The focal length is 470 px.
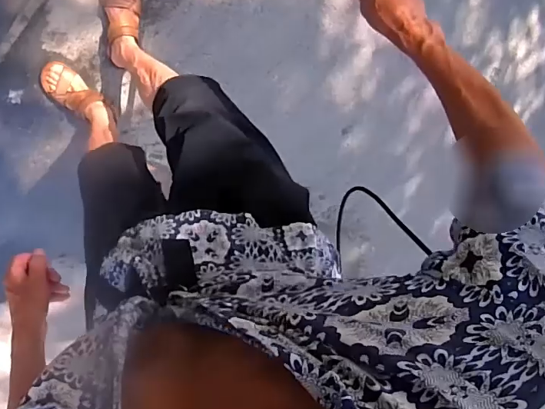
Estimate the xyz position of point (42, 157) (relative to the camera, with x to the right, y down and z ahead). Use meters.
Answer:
(-0.724, -0.138, 1.371)

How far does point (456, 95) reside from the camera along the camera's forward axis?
0.484 m

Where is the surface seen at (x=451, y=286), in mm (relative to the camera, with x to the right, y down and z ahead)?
(123, 58, 299)

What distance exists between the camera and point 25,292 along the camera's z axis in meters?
0.583

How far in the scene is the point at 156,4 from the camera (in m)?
1.238

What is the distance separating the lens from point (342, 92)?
167.2 centimetres

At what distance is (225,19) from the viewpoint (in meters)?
1.343

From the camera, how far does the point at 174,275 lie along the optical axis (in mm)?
480

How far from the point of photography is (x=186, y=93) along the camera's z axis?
858 mm

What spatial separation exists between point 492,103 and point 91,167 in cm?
73.4

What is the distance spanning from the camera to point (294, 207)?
611 millimetres

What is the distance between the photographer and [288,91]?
1.619m

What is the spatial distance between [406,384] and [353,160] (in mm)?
1671

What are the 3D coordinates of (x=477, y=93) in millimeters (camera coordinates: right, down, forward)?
(228, -101, 467)
